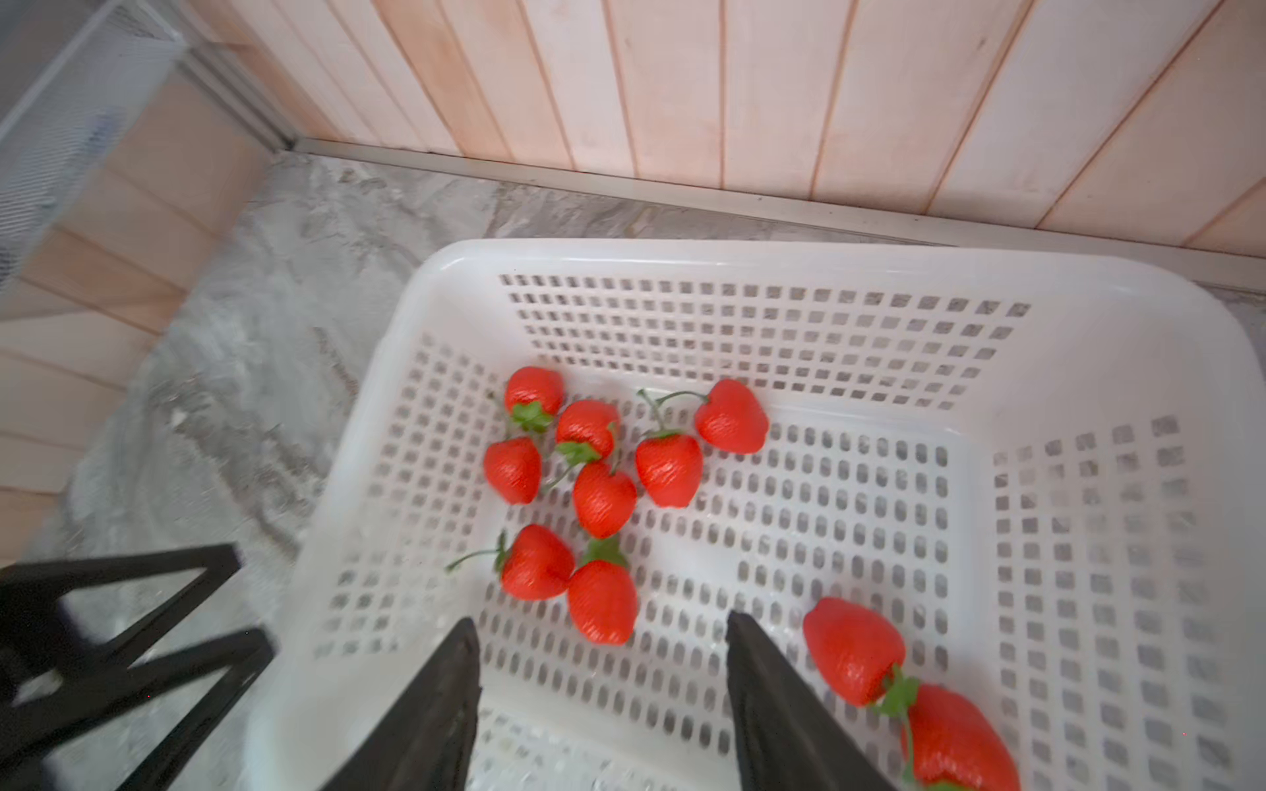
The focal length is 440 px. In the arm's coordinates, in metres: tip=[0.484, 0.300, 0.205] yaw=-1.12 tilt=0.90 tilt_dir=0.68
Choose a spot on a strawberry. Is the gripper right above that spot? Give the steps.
Strawberry: at (600, 588)
Where the gripper would land: (698, 613)
Error right in the picture ≈ -0.047 m
Error up in the picture ≈ 0.011 m
Picture right, in the arm's axes = (cos(yaw), sin(yaw)) = (cos(-1.12), sin(-1.12)) = (0.436, -0.900)
Picture up, in the arm's axes = (-sin(yaw), cos(yaw)) = (0.900, 0.436)
Move = error right × picture right + error up × picture up = -0.047 × (0.436, -0.900) + 0.011 × (0.900, 0.436) = (-0.011, 0.047) m
Goal = tip + move = (0.484, 0.300) + (-0.011, 0.047) = (0.473, 0.347) m
Length of the move = √((-0.011)² + 0.047²) = 0.048 m
Lined up (within 0.02 m)? 0.048 ≥ 0.02, so no
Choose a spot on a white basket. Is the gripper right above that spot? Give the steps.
White basket: at (1004, 476)
Where the gripper would land: (698, 613)
Error right in the picture ≈ 0.163 m
Error up in the picture ≈ 0.062 m
Picture right, in the arm's axes = (cos(yaw), sin(yaw)) = (cos(-1.12), sin(-1.12)) = (0.436, -0.900)
Picture up, in the arm's axes = (-sin(yaw), cos(yaw)) = (0.900, 0.436)
Move = error right × picture right + error up × picture up = 0.163 × (0.436, -0.900) + 0.062 × (0.900, 0.436) = (0.127, -0.120) m
Goal = tip + move = (0.484, 0.300) + (0.127, -0.120) = (0.611, 0.180) m
Length of the move = √(0.127² + (-0.120)²) = 0.175 m
Lined up (within 0.02 m)? 0.175 ≥ 0.02, so no
